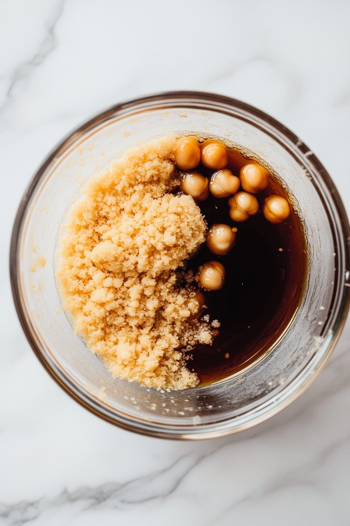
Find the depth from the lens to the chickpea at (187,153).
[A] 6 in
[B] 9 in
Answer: B
